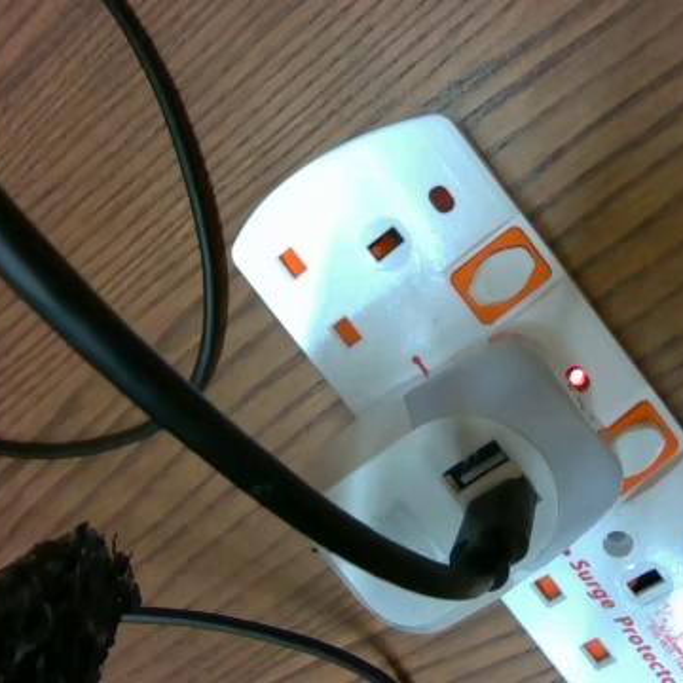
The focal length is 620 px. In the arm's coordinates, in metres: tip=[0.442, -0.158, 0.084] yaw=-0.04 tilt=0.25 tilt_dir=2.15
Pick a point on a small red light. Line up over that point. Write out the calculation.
Small red light: pixel (585, 378)
Going straight down, the gripper lands at: (448, 475)
Offset right in the image ≈ 0.031 m
Offset up in the image ≈ 0.011 m
Image right, in the arm's axes = (cos(yaw), sin(yaw)) = (cos(-0.04), sin(-0.04)) = (0.999, -0.040)
Image up, in the arm's axes = (-sin(yaw), cos(yaw)) = (0.040, 0.999)
Move = offset right × image right + offset up × image up = 0.031 × (0.999, -0.040) + 0.011 × (0.040, 0.999) = (0.031, 0.010) m
New position = tip + move = (0.442, -0.158) + (0.031, 0.010) = (0.473, -0.148) m
Distance to move = √(0.031² + 0.010²) = 0.033 m
Lined up already (within 0.02 m)? 0.033 ≥ 0.02, so no
